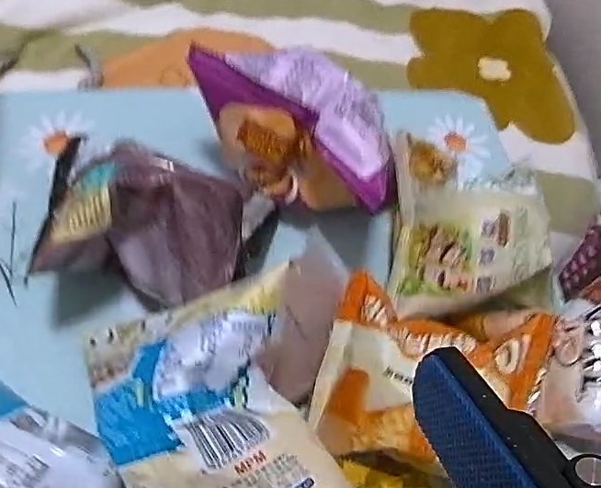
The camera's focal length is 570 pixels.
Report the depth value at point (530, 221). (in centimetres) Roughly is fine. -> The depth is 30 centimetres.
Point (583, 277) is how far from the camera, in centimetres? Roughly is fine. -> 93 centimetres.
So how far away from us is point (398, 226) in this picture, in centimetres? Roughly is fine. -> Close to 34 centimetres.
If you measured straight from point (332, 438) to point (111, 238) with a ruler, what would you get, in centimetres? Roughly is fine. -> Just about 14 centimetres.
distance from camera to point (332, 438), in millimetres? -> Its depth is about 256 millimetres.
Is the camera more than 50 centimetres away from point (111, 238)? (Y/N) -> N
